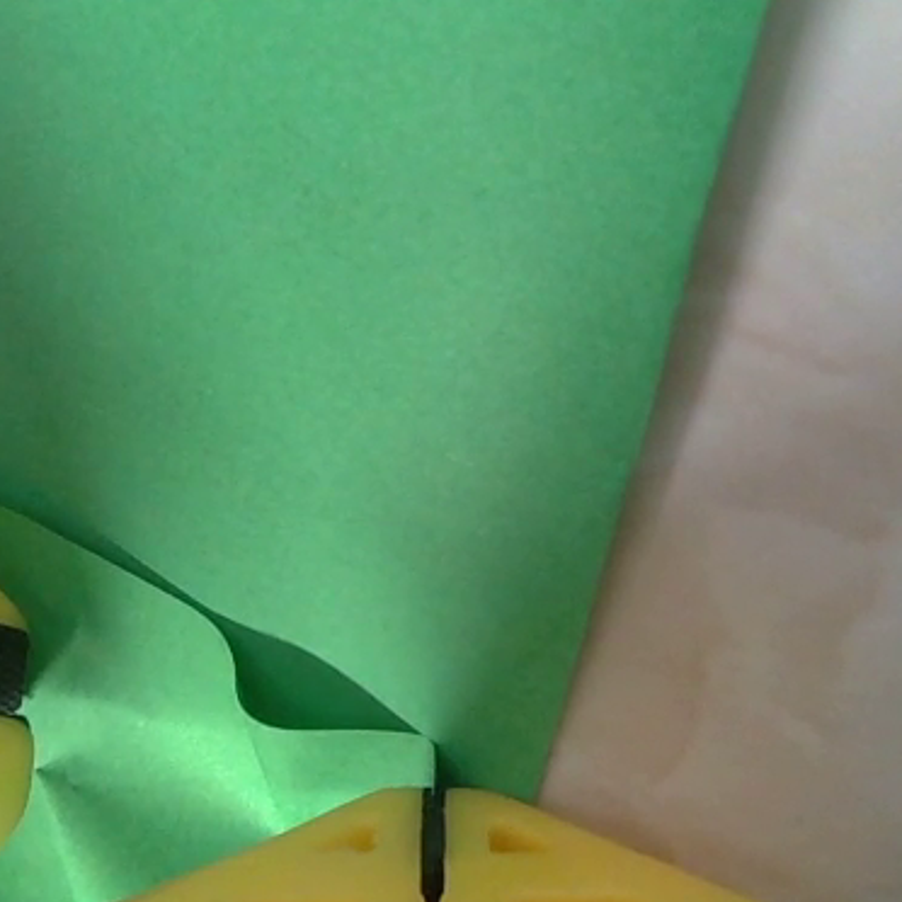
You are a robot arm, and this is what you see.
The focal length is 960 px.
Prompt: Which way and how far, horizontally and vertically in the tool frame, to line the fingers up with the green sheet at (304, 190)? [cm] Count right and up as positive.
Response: (-1.2, 5.9)

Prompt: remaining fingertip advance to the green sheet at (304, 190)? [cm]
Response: 1.6

